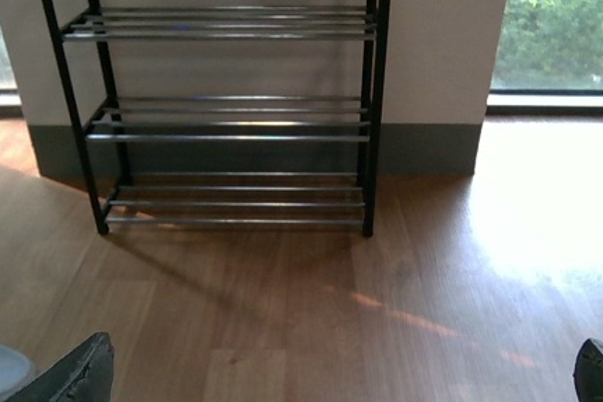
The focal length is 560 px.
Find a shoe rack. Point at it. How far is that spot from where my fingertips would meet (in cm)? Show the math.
Where the fingertips would meet: at (343, 353), depth: about 10.0 cm
Shoe rack: at (304, 196), depth: about 115.6 cm
Ahead = object depth - fingertip depth = 115.6 - 10.0 = 105.6 cm
Right of the fingertips: about 0.2 cm
Down from the fingertips: about -8.7 cm
Distance = sqrt(ahead^2 + right^2 + down^2) = sqrt(105.6^2 + 0.2^2 + (-8.7)^2) = 106.0 cm
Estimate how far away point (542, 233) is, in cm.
103.0
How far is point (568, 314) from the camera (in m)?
0.837
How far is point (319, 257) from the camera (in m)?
0.971
